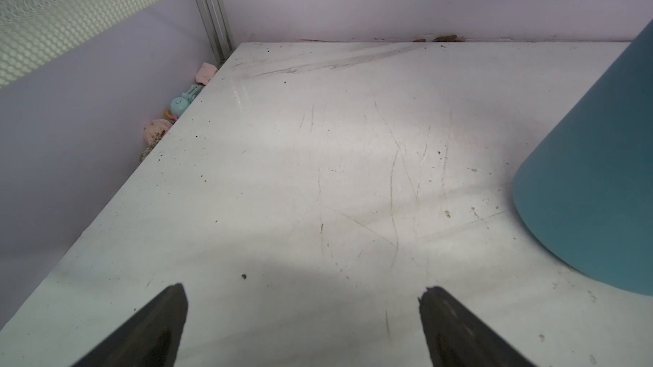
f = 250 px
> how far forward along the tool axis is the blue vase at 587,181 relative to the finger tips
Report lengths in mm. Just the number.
43
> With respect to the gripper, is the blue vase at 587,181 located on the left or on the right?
right
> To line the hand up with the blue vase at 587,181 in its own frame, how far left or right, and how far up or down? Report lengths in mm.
140 to the right, then 24 up
